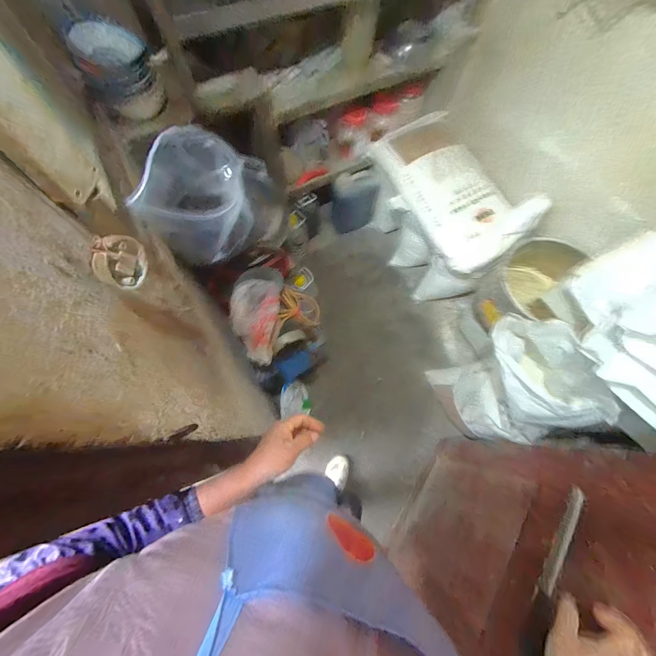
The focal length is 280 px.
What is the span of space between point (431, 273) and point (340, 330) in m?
0.58

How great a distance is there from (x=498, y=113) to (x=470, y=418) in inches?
50.99

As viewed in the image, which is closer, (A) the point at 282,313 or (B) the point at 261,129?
(A) the point at 282,313

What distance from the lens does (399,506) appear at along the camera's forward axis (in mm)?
1175

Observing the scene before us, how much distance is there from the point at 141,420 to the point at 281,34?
4.205 ft

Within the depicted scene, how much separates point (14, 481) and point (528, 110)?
1.63 m

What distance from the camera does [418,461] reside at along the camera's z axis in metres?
1.26

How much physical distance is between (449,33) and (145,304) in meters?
1.48

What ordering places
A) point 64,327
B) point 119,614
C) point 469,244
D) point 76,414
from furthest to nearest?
1. point 469,244
2. point 64,327
3. point 76,414
4. point 119,614

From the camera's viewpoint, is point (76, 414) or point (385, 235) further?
point (385, 235)

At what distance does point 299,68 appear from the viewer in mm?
1009

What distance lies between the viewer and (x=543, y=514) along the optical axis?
0.58 m

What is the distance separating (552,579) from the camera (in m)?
0.49

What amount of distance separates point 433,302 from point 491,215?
0.50 meters

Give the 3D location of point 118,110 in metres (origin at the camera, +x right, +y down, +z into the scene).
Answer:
(-0.621, -0.645, 0.815)

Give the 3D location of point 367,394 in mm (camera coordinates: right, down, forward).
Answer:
(201, 341, 1405)

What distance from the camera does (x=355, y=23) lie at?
94.9cm

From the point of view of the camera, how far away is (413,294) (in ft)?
5.18

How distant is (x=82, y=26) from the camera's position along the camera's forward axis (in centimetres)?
67.1

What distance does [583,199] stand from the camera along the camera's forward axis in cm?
107.7

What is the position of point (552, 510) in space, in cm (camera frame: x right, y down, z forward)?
(46.5, 37.8, 57.0)

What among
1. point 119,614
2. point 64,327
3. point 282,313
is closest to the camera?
point 119,614

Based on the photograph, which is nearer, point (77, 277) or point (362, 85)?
point (77, 277)
